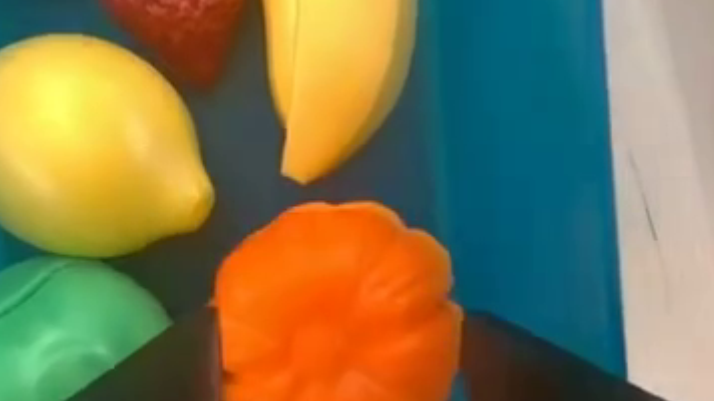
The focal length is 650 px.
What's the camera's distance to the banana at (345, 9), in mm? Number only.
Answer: 128
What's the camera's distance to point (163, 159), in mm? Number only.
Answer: 117
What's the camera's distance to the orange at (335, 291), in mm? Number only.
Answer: 120
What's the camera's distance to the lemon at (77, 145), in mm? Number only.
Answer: 113
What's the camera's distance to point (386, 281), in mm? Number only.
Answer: 121
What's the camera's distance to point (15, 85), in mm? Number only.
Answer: 114
